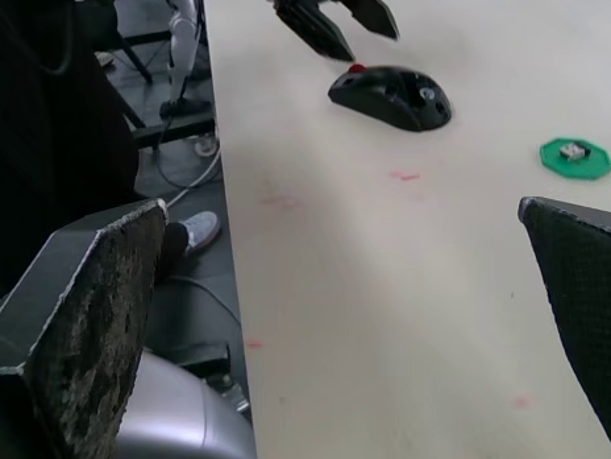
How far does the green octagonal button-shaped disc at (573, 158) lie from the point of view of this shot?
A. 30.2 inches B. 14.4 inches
B.
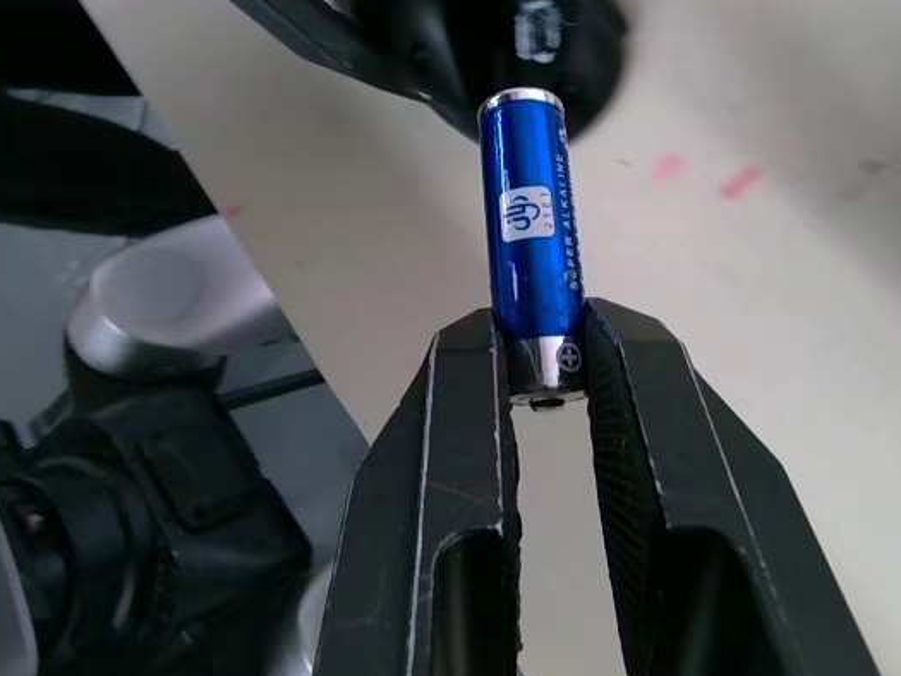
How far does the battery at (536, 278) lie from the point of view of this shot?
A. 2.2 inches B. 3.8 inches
B.
